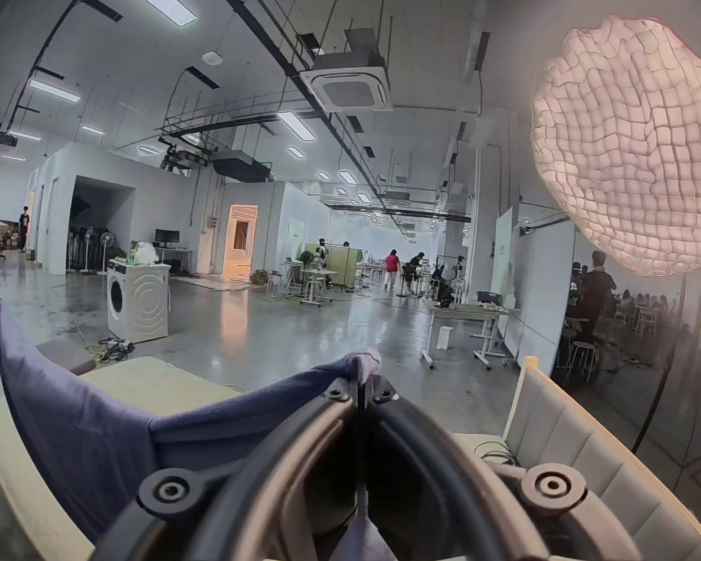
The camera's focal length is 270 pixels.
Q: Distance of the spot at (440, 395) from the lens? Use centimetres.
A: roughly 231.8cm
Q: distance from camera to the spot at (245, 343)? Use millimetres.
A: roughly 3166mm
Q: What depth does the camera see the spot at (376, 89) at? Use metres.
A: roughly 2.790m
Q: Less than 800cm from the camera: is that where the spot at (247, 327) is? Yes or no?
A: yes
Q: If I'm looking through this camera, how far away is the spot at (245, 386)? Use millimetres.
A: roughly 2123mm
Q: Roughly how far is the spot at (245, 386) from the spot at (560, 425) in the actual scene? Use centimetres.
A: roughly 221.9cm
